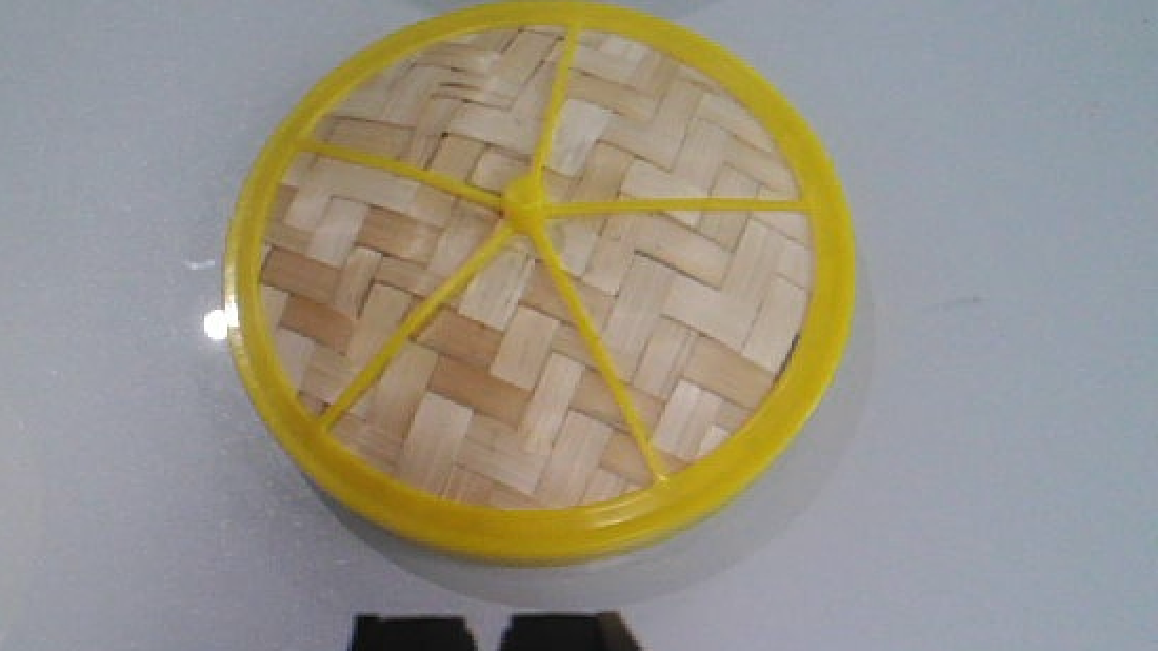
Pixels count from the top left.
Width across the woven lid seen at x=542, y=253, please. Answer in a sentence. The estimated width of the woven lid seen at x=542, y=253 is 22.0 centimetres.
